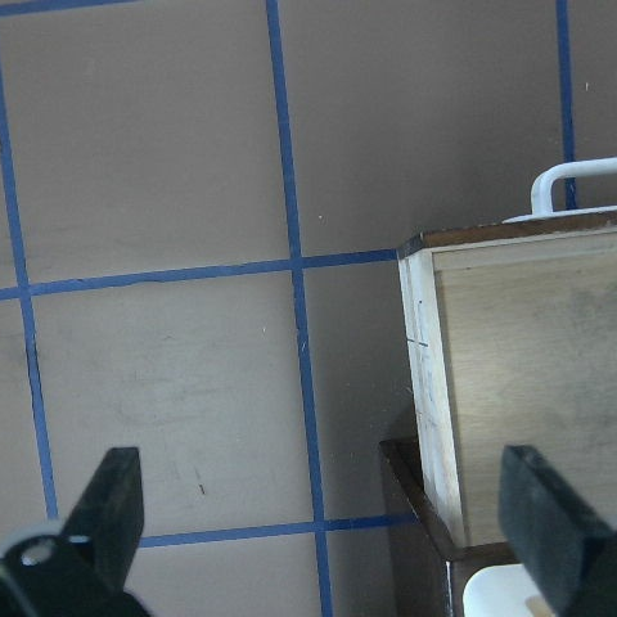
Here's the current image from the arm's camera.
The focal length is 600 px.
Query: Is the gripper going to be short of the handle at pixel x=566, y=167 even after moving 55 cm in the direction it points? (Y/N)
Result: N
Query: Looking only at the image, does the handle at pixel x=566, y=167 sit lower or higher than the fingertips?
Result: higher
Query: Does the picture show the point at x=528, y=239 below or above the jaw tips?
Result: above
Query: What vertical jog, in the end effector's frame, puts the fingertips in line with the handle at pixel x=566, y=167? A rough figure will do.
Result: up 8 cm
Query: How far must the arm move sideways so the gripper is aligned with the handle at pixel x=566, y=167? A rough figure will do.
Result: right 16 cm
